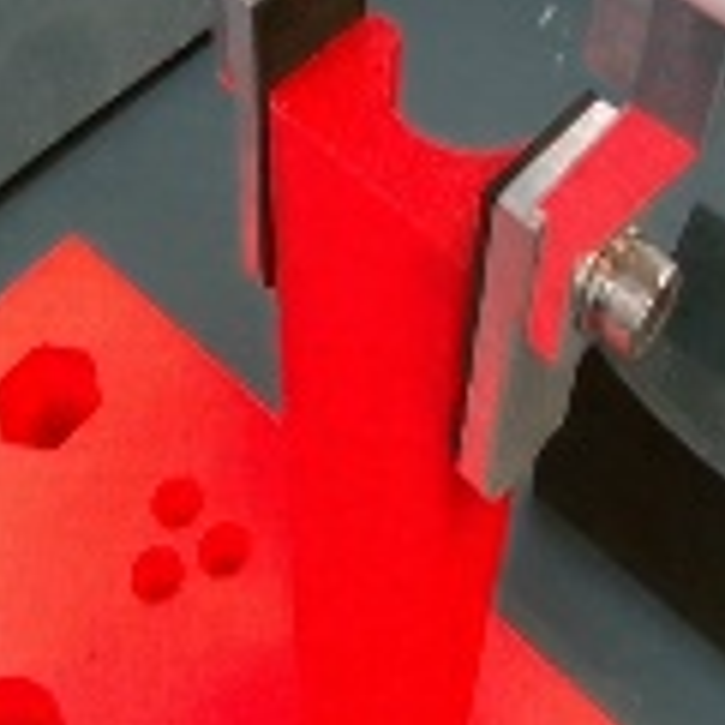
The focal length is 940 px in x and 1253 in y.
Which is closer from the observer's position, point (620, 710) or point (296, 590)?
point (296, 590)

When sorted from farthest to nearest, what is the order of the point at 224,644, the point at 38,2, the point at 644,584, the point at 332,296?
the point at 38,2, the point at 644,584, the point at 224,644, the point at 332,296

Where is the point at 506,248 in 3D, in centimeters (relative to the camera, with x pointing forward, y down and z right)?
(11.5, -1.0, 1.7)

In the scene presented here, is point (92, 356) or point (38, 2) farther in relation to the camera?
point (38, 2)

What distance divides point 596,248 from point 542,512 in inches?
9.27

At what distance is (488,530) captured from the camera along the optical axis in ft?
0.559

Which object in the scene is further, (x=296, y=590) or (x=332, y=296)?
(x=296, y=590)

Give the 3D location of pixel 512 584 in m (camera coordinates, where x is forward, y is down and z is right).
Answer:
(0.318, 0.057, 0.051)

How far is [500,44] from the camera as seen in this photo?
0.482 metres

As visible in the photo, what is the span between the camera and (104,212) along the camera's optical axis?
1.371 feet

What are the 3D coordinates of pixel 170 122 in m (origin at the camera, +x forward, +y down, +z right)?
(0.451, -0.083, -0.090)

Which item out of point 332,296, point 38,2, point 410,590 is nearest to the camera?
point 332,296

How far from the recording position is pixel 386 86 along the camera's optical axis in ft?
0.464

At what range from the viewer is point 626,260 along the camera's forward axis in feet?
0.355

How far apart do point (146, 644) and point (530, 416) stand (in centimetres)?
15.2

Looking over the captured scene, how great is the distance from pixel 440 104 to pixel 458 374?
1.097 feet

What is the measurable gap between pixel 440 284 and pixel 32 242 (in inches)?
12.67

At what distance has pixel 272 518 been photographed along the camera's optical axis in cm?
27.3

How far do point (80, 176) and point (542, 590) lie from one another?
25.2cm

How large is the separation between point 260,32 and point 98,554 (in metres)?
0.163

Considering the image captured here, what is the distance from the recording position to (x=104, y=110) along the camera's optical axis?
461 millimetres

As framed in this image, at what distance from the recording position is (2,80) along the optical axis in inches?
16.96

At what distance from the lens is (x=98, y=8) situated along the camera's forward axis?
1.509ft
